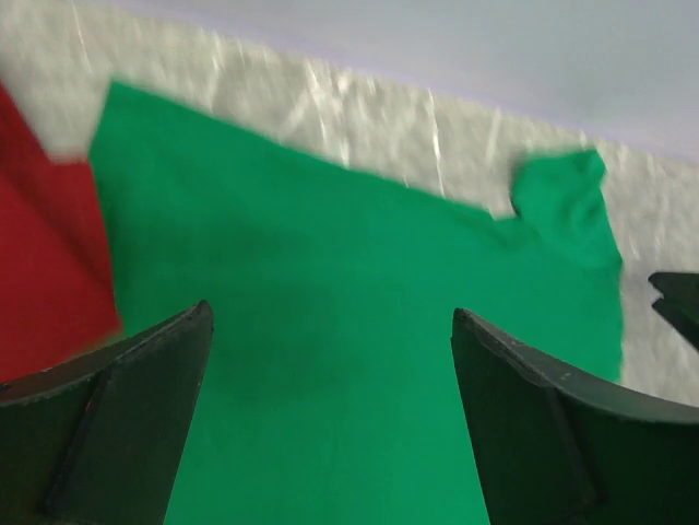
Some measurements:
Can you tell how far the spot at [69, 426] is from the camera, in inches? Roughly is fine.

The depth is 3 in.

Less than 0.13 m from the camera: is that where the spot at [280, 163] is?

nope

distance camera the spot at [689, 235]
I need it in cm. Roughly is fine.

About 65 cm.

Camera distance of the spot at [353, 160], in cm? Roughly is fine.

That's 35 cm.

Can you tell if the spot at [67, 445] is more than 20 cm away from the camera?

nope

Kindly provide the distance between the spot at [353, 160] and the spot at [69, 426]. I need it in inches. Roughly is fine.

12 in

